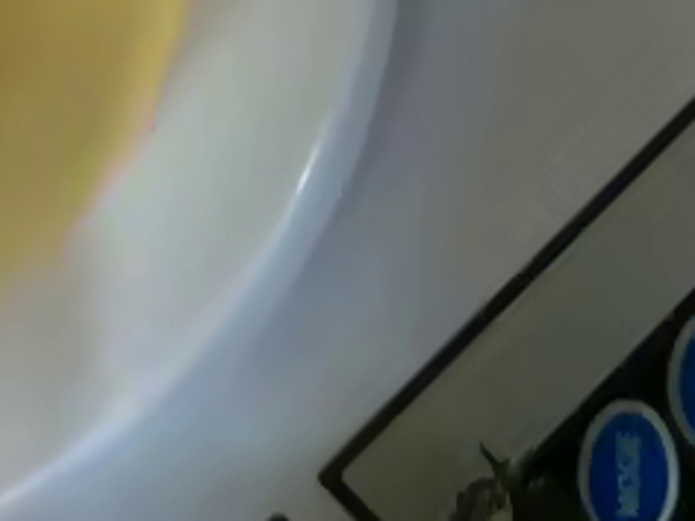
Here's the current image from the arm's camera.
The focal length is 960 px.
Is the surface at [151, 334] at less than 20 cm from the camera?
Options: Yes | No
Yes

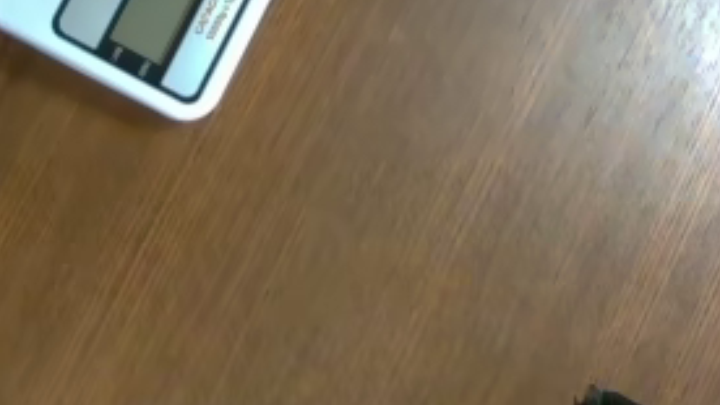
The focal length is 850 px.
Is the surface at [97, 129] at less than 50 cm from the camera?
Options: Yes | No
Yes

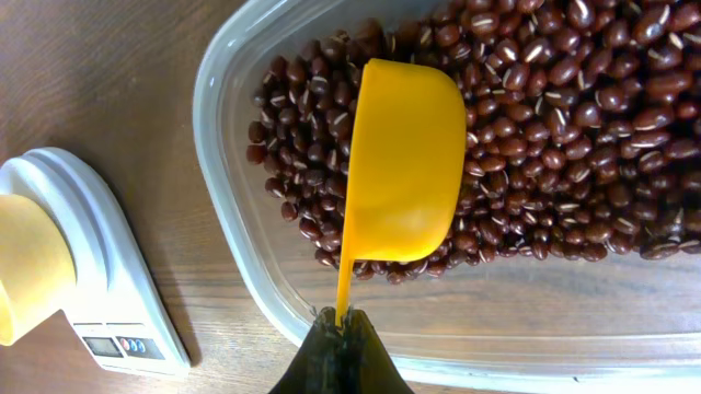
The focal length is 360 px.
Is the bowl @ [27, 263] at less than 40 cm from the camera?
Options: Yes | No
Yes

